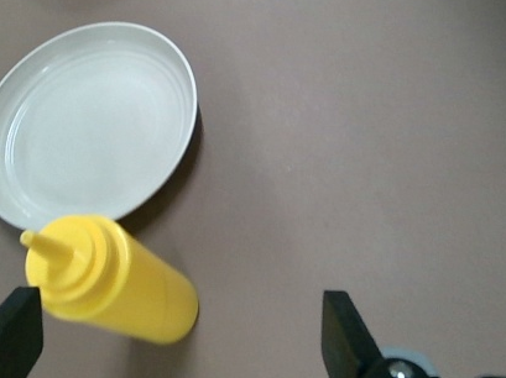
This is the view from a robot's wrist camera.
Pulling the plate at pixel column 84, row 130 to centre it in the picture: is the leading edge its right or left side?
Answer:
Right
Would pulling the plate at pixel column 84, row 130 to the right bring it closer to the centre of the photo?
Answer:
Yes
